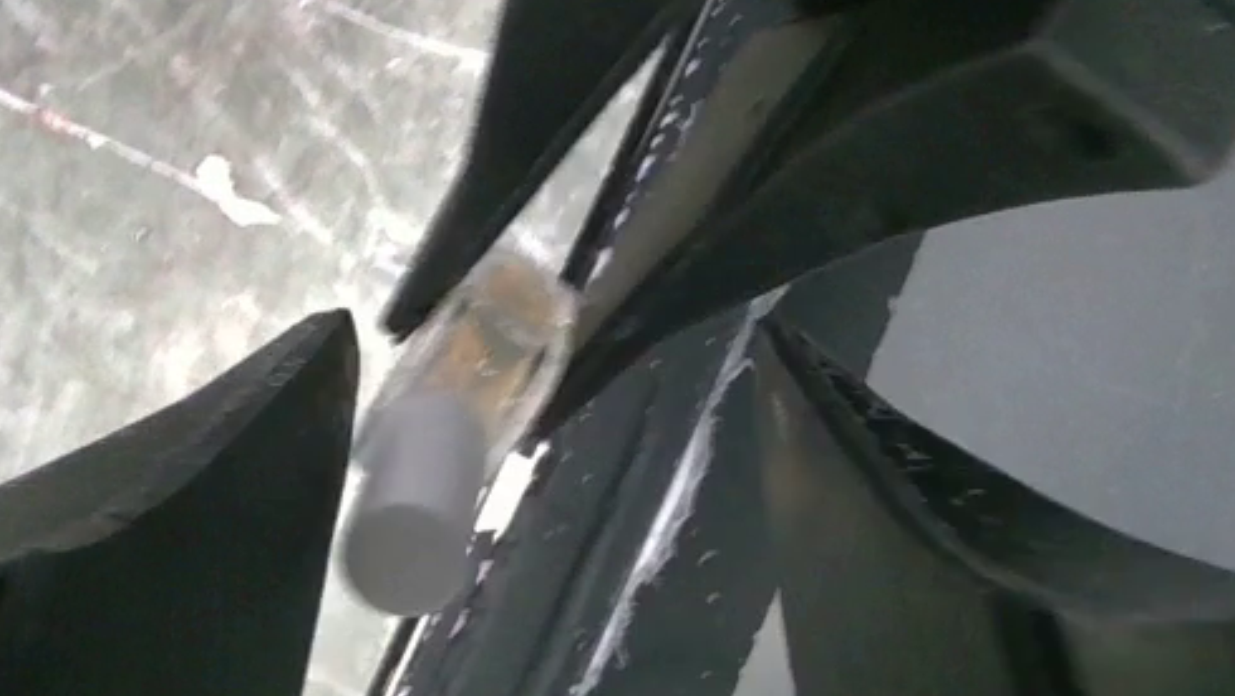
<question>Measure the width of the small white cylindrical cap from the image. Give it in centimeters.</question>
<answer>Roughly 1.3 cm.</answer>
<question>I'd like the real length of the small white cylindrical cap, please. Give it in centimeters.</question>
<answer>It's 2.8 cm long.</answer>
<question>How far does the camera sit from the small white cylindrical cap in centimeters?</question>
<answer>Roughly 13.4 cm from the viewpoint.</answer>
